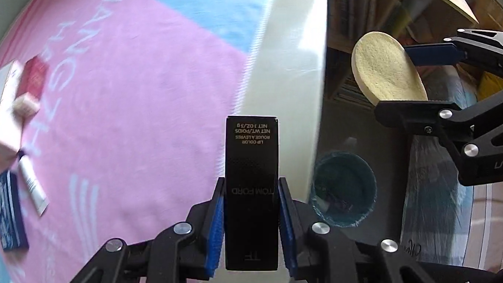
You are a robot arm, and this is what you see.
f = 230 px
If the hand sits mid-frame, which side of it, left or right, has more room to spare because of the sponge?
left
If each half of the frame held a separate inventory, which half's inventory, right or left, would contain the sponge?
right
